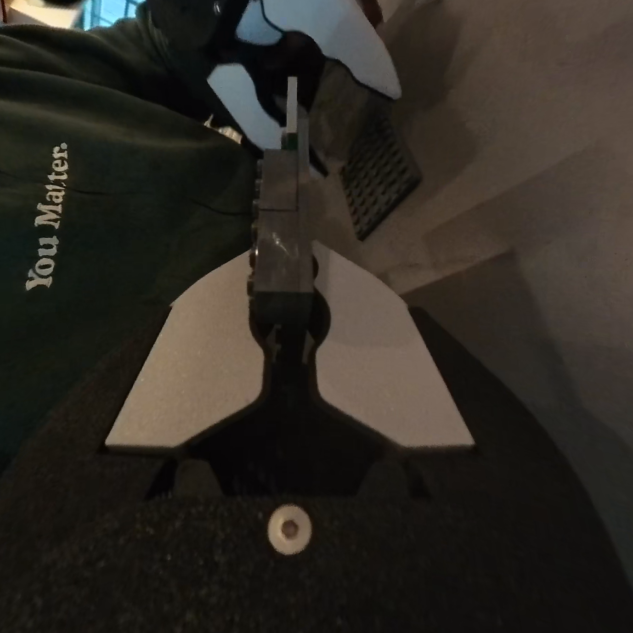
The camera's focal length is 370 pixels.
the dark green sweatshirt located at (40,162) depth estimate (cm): 25
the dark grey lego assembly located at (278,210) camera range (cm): 9
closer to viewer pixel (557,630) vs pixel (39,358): pixel (557,630)
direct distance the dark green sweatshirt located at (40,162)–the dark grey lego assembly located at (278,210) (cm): 27
